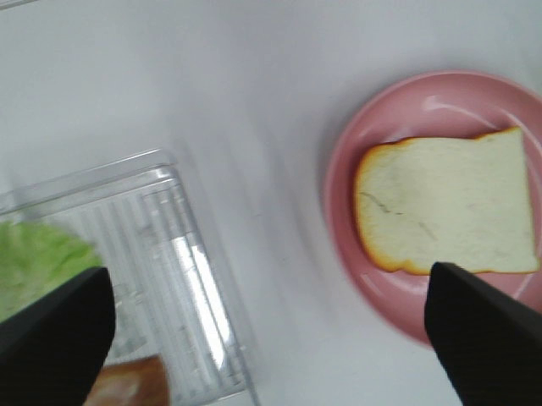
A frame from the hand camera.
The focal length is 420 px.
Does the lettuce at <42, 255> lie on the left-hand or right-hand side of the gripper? left
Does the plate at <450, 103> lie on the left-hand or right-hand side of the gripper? right
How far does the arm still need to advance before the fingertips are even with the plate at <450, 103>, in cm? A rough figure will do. 22 cm
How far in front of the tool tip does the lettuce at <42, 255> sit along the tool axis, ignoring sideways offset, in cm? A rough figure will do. 16 cm
